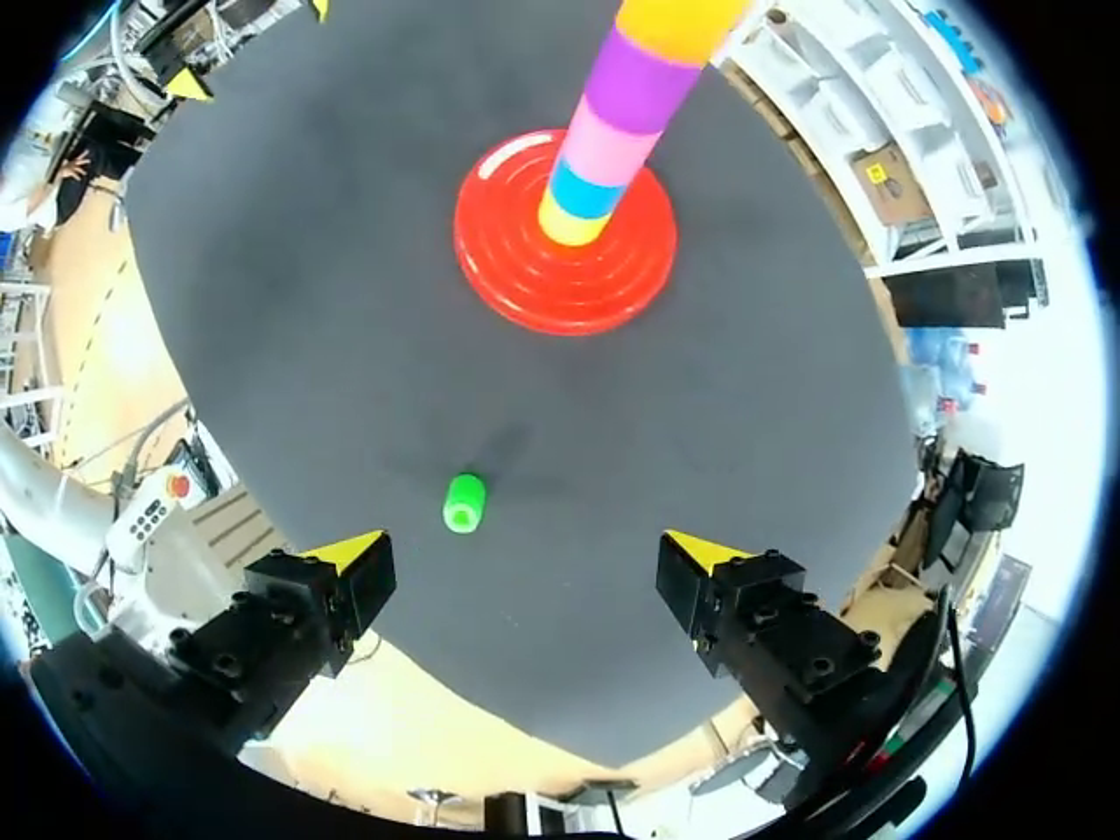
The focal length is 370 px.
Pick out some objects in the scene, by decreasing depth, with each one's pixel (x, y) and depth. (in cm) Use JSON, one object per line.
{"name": "red round plate", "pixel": [536, 282], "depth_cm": 24.4}
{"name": "green cylinder", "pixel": [464, 504], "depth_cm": 22.9}

